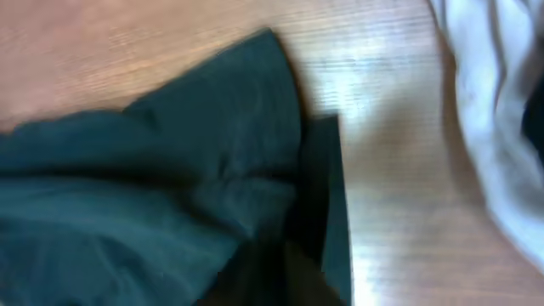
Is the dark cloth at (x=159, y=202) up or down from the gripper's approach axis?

Down.

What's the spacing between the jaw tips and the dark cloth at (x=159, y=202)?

Around 0.184 m.

